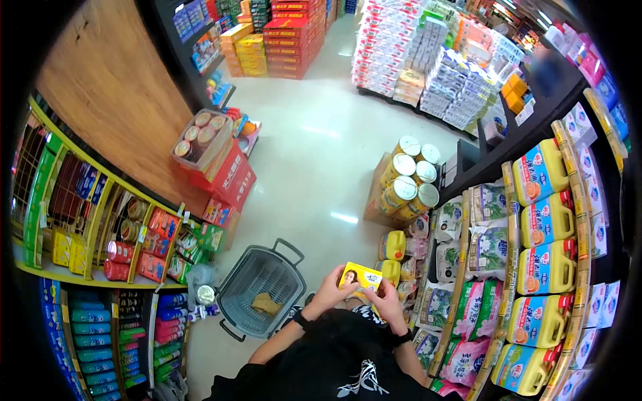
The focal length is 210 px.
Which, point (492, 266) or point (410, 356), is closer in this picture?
point (410, 356)

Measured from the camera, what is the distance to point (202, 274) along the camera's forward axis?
1189 millimetres

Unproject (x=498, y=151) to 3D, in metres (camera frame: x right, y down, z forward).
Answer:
(0.733, -0.224, 0.605)

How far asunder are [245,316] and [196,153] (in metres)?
0.94

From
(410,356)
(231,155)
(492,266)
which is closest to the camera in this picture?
(410,356)

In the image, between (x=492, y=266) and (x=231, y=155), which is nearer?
(x=492, y=266)

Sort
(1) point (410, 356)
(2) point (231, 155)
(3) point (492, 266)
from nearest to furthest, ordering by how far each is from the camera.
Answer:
(1) point (410, 356), (3) point (492, 266), (2) point (231, 155)

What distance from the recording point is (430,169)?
1.11 meters

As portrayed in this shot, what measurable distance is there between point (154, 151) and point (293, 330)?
3.259ft

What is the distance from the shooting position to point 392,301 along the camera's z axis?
425 millimetres

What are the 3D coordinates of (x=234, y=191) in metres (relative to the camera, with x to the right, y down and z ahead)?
(-0.600, -0.087, 1.282)

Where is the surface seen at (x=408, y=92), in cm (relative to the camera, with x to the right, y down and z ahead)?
(80.8, -106.5, 163.6)

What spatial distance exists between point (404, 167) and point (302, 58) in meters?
1.60

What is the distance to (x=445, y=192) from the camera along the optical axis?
101.1 cm

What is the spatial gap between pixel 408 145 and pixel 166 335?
199.3 cm

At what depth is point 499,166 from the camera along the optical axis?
2.037 feet

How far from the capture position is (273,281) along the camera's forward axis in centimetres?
123.7

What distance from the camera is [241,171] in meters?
1.30

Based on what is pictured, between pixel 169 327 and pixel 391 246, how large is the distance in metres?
1.60

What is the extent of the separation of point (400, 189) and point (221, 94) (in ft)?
3.82

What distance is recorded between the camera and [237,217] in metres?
1.47

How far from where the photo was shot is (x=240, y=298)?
111.7cm
